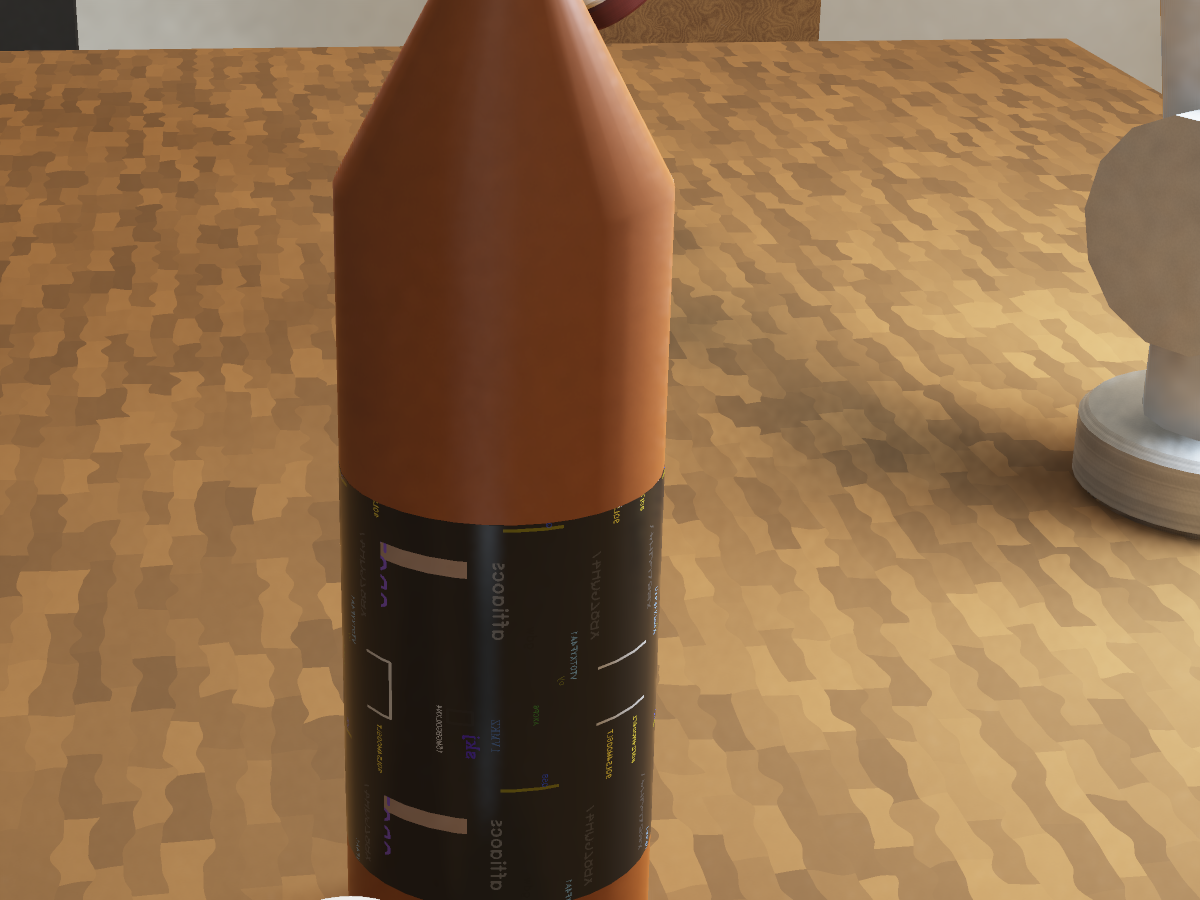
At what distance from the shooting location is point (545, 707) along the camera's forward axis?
583 mm

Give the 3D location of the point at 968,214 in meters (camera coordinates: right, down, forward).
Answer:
(0.231, -0.148, 1.390)

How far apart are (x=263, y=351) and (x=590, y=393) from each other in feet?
1.963

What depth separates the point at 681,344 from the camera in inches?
45.38

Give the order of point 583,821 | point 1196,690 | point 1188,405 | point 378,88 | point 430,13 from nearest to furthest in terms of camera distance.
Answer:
point 430,13 → point 583,821 → point 1196,690 → point 1188,405 → point 378,88

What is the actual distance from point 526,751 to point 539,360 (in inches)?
4.32

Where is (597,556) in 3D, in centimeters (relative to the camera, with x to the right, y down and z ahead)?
(-0.1, 2.8, 57.3)

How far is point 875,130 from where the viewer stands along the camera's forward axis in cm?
158.4

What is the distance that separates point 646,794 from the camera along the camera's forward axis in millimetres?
626

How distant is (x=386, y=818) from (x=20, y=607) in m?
0.301

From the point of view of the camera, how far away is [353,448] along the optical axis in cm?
57.6

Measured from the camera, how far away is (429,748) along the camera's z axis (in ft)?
1.932

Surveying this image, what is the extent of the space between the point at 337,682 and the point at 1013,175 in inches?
32.08

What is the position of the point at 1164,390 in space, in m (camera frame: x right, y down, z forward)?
(0.244, -0.026, 0.959)

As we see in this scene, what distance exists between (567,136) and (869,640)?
14.18 inches

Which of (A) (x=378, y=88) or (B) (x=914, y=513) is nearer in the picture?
(B) (x=914, y=513)

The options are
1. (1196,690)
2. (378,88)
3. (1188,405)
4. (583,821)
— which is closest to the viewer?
(583,821)

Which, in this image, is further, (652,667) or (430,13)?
(652,667)

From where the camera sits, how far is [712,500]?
0.966m

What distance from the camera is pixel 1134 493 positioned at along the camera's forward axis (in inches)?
37.30

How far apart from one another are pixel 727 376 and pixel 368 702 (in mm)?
537

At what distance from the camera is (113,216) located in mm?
1341
